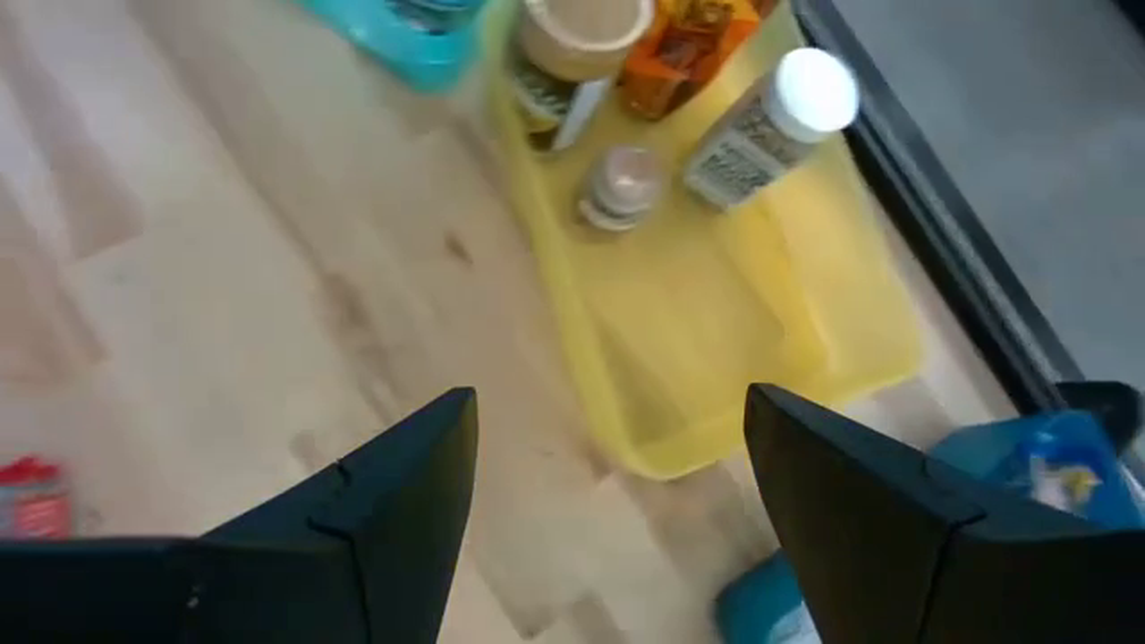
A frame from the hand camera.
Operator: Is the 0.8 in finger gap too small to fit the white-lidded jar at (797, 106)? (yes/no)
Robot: yes
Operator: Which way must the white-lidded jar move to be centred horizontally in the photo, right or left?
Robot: left
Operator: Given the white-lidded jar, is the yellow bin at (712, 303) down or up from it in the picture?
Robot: down
